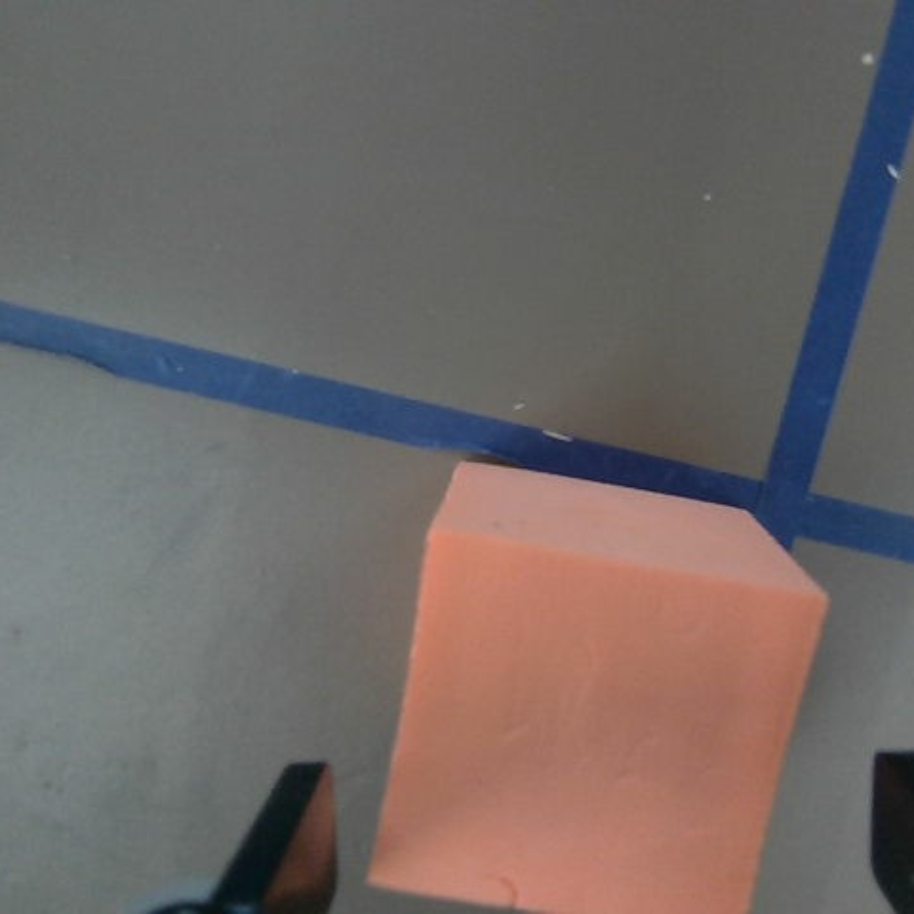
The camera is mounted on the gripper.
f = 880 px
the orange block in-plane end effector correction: Right 1 mm and up 34 mm.
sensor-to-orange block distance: 133 mm.
